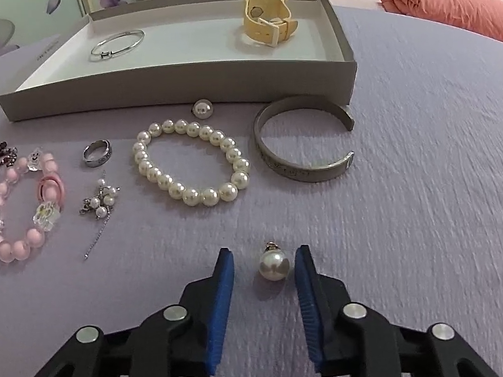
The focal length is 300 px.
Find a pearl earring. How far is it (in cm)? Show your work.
Position in the image: (275, 263)
Endpoints: (267, 280), (281, 249)
Span in pixels = √((281 - 267)² + (280 - 249)²) = 34 px
True span ≈ 1.4 cm
Depth = focal length · true span / span in pixels = 300 · 1.4 / 34 = 12.4 cm
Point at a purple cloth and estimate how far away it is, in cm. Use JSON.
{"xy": [456, 183], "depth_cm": 15.3}
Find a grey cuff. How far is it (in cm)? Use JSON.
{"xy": [299, 145], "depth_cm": 17.5}
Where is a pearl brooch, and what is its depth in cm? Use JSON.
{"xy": [101, 201], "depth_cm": 14.9}
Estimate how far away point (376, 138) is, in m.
0.179
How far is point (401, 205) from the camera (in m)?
0.146
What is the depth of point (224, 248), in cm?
12.3
